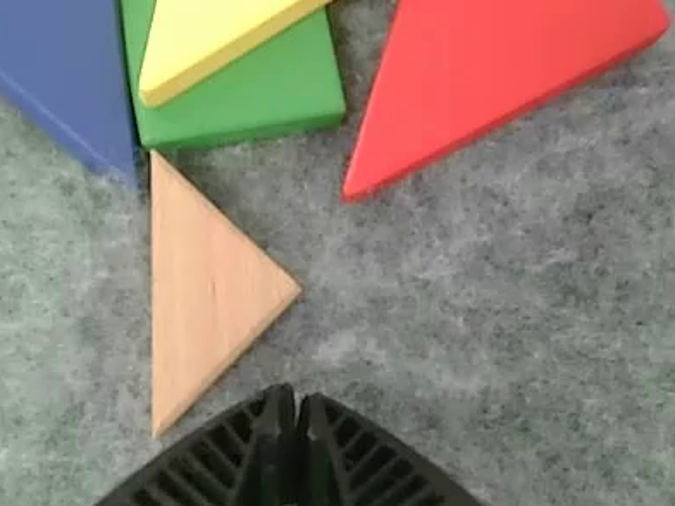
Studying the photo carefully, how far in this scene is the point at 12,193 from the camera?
0.136m

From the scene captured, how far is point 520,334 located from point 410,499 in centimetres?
5.2

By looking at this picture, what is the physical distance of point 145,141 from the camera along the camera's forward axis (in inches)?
5.21

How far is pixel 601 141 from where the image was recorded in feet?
0.484

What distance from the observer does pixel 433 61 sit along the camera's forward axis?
0.137m

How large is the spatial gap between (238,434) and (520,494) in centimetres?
5.4

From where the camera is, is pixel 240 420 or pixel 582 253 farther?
pixel 582 253

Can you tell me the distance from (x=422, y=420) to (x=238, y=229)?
4.7cm

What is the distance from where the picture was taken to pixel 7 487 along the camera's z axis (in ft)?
0.423

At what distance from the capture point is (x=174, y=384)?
12.6 centimetres

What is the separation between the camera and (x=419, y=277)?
140mm

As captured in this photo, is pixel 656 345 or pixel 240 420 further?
pixel 656 345

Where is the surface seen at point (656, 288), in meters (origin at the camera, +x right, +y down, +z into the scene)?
(0.060, 0.007, 0.145)

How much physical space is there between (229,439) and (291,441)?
0.035 ft

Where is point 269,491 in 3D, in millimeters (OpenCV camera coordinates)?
(-10, 35, 112)

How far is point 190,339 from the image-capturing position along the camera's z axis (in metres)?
0.127

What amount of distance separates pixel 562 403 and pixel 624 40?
6.6 centimetres

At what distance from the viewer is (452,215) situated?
14.3 centimetres

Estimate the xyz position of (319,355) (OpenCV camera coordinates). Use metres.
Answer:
(-0.003, 0.018, 0.137)
